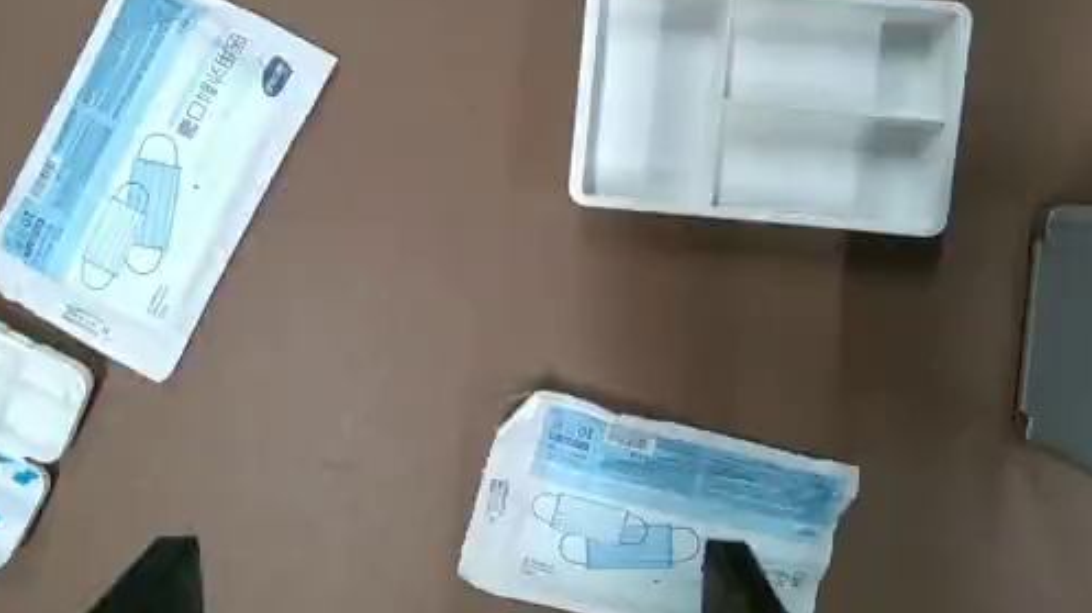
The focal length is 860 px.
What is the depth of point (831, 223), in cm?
54.1
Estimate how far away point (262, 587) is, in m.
0.586
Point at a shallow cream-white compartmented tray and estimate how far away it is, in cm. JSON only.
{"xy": [734, 99], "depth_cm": 55.1}
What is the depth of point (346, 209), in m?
0.564
